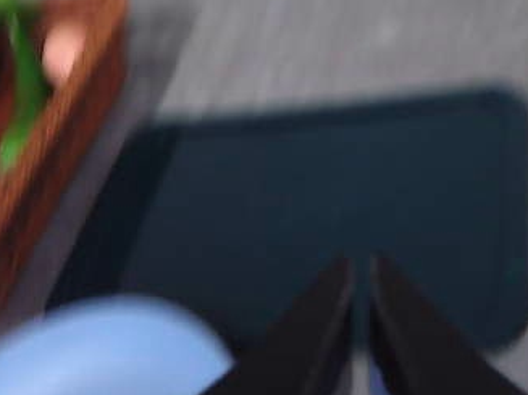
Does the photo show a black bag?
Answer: no
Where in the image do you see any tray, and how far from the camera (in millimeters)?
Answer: (330,199), 401 mm
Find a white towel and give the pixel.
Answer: This photo doesn't show any white towel.
